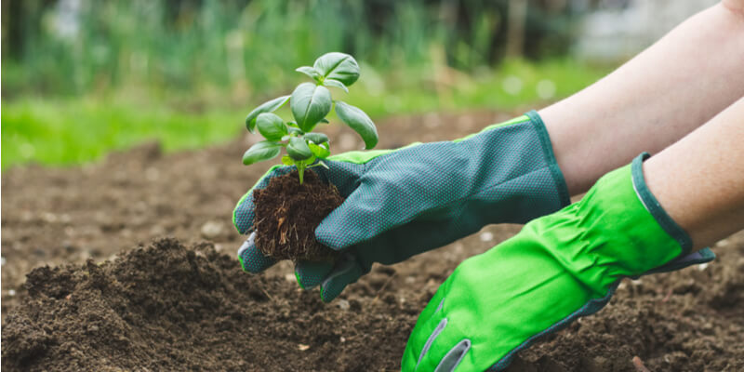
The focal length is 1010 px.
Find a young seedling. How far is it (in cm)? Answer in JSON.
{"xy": [309, 116], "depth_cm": 70.1}
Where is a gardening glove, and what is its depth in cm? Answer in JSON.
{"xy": [420, 198], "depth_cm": 74.7}
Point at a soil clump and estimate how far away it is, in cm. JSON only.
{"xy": [294, 217], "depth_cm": 72.4}
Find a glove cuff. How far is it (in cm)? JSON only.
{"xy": [666, 223], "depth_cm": 67.4}
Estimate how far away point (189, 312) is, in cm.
81.5
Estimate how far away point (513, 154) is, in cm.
78.7
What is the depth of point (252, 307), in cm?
84.3
